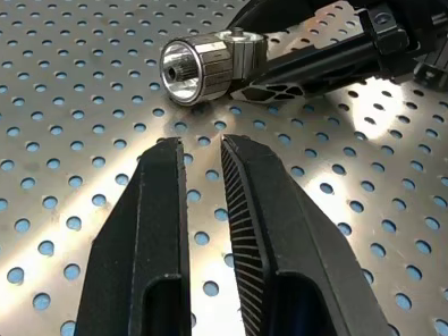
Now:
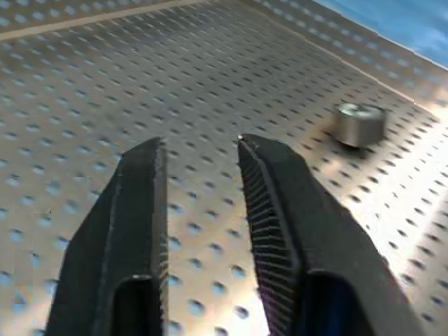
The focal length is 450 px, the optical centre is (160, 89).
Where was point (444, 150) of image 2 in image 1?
hidden
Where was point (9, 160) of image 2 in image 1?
out of view
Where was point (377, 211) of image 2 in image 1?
hidden
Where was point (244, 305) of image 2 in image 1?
hidden
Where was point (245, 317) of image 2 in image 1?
hidden
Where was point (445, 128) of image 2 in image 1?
out of view
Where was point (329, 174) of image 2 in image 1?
hidden
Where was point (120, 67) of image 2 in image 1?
out of view
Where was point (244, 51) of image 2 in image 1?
out of view
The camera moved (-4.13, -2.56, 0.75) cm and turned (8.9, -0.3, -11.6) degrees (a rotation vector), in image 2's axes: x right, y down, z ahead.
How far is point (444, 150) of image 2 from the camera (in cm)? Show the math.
Same point in image 1: hidden, so can't triangulate
Estimated depth ~ 35.0 cm
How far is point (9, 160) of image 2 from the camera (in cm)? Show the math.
Same point in image 1: out of view, so can't triangulate
Estimated depth ~ 23.6 cm
